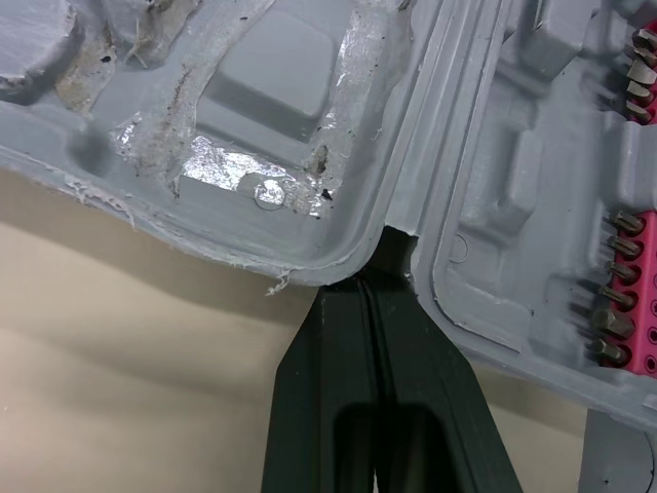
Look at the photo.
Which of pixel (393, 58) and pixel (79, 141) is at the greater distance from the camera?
pixel (393, 58)
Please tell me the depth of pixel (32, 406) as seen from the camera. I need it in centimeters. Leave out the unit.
9.0
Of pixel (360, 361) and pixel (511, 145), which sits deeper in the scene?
pixel (511, 145)
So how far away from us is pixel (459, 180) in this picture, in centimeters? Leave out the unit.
9.1
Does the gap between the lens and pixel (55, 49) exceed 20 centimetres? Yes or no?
No
